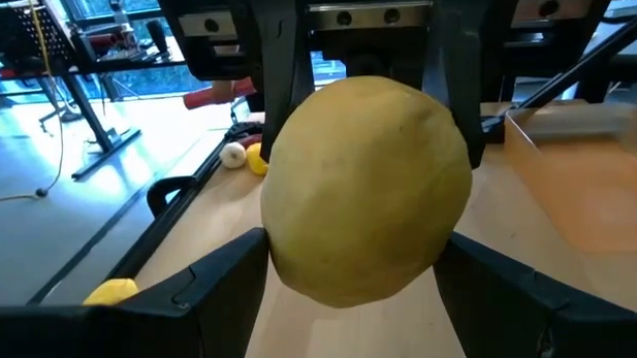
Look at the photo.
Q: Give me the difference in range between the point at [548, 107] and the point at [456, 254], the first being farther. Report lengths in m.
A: 0.453 m
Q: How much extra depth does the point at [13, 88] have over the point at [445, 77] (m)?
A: 3.435 m
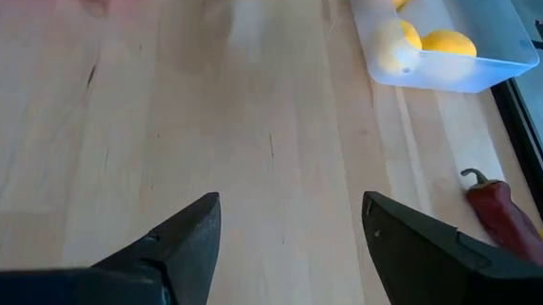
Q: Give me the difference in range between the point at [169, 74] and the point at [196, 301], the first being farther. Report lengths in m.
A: 0.208 m
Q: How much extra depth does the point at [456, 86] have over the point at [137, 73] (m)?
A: 0.108 m
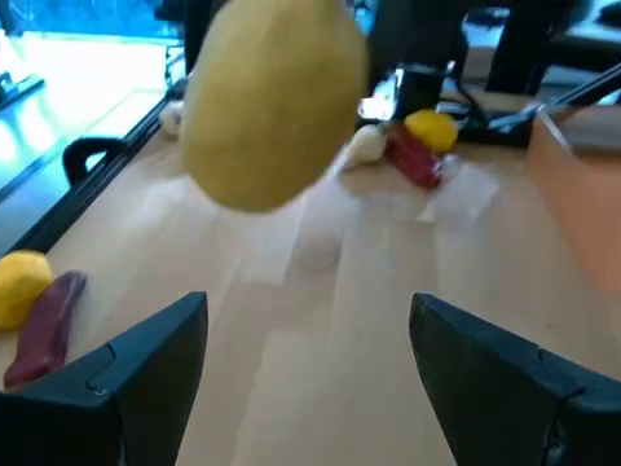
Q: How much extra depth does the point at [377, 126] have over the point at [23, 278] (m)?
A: 0.218 m
